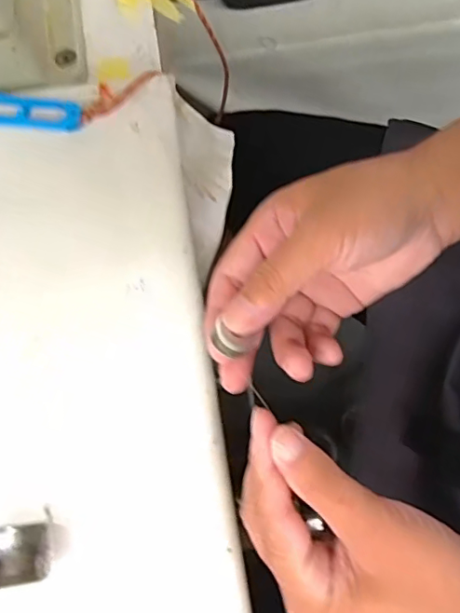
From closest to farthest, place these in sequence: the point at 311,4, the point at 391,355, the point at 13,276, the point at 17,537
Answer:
the point at 17,537
the point at 13,276
the point at 391,355
the point at 311,4

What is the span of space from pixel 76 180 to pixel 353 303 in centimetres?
18.7

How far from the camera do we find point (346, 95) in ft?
2.351

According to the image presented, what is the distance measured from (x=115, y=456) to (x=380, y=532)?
0.155 metres

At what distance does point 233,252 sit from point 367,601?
0.588 feet

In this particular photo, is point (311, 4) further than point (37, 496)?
Yes

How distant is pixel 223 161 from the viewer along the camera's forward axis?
0.413m

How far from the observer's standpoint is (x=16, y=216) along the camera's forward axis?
355 millimetres

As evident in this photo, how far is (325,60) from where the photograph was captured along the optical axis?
654 mm

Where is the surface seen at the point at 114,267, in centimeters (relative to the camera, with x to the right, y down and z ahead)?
(-6.9, -2.3, 34.1)

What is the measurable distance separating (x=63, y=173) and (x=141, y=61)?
0.371 ft

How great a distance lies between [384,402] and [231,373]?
25.7cm

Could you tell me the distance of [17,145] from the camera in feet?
1.188

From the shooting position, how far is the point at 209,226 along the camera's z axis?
382 mm

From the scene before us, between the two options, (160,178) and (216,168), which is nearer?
(160,178)

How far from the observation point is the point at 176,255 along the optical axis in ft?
1.113

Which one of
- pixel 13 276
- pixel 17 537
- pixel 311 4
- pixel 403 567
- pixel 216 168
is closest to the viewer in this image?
pixel 403 567

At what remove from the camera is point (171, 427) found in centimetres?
31.8

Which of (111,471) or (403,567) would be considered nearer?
(403,567)

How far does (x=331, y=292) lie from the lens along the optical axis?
30.1 cm

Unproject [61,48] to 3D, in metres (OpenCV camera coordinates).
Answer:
(-0.117, -0.181, 0.402)

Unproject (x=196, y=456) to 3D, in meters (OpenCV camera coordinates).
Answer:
(-0.018, 0.084, 0.309)

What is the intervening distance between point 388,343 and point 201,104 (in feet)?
1.294
